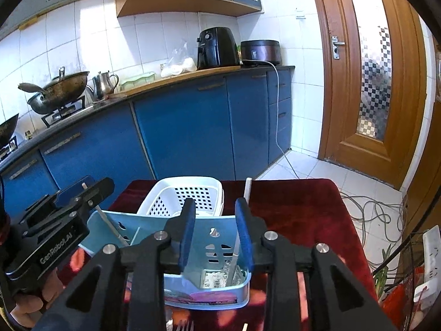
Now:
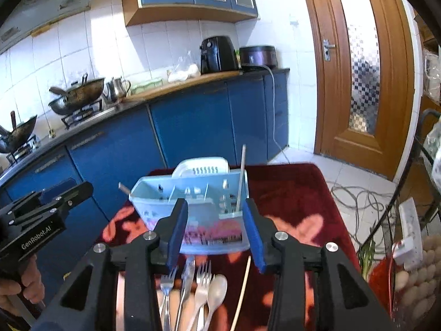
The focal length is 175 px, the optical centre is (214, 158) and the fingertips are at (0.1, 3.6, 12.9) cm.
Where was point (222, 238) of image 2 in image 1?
[208, 302]
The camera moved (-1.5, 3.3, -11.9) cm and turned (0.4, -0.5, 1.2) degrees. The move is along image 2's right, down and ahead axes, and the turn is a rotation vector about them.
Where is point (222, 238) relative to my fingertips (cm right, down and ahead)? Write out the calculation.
Same point in image 1: (208, 302)
Lens distortion: too large to triangulate
Estimated depth ≈ 27.2 cm
Right of the camera ≈ 1.3 cm
Down from the camera ≈ 13.3 cm
Offset = (right, down, depth) - fingertips = (1.3, 13.3, 27.2) - (0.1, 3.6, 12.9) = (1.2, 9.7, 14.3) cm
Would the fingertips close on that exact spot? no
